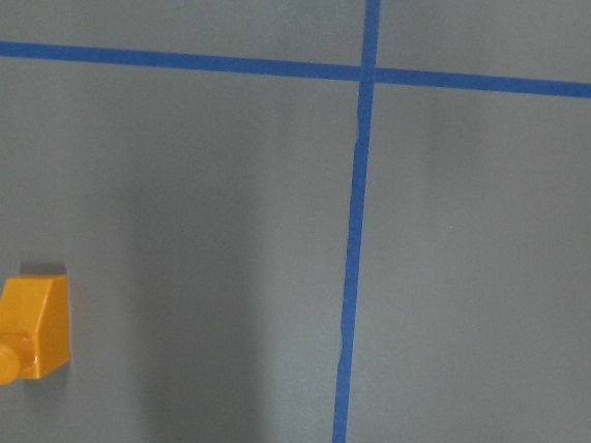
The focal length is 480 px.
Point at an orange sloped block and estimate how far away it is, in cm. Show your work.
Pixel: (33, 327)
Edges: (35, 275), (35, 379)
Size in the image = 379 − 275 = 104 px
Real size ≈ 6.8 cm
Depth = focal length × real size / size in the image = 480 × 6.8 / 104 = 31.4 cm
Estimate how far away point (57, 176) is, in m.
0.333
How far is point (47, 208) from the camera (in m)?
0.336
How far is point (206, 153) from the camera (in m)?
0.333
